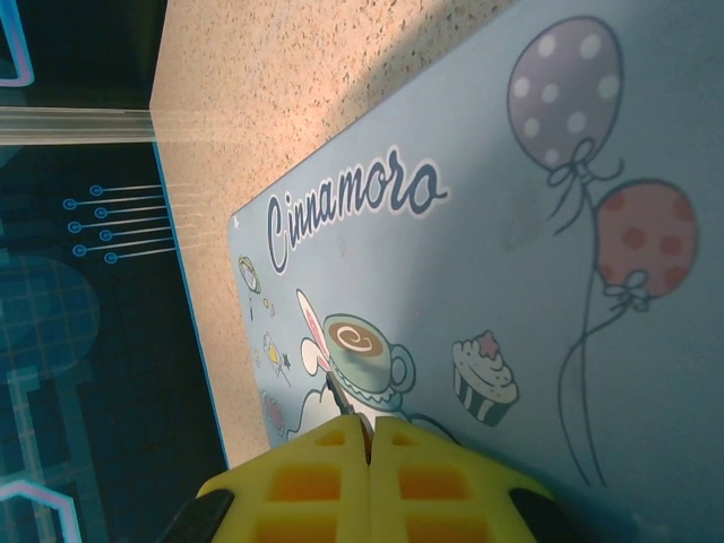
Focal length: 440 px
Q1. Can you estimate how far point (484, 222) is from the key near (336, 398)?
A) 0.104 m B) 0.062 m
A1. B)

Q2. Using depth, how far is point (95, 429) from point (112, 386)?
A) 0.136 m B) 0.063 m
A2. B)

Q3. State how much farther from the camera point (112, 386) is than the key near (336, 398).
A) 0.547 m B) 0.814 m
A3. A)

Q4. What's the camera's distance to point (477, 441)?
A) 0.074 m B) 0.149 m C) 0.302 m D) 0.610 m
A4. A)

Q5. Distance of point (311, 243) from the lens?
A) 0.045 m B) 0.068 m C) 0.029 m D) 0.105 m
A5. D)

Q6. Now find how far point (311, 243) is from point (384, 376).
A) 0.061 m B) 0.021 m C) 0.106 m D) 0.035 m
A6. D)

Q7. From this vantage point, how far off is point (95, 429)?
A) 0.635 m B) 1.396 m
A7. A)

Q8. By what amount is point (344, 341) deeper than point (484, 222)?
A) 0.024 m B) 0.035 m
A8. B)

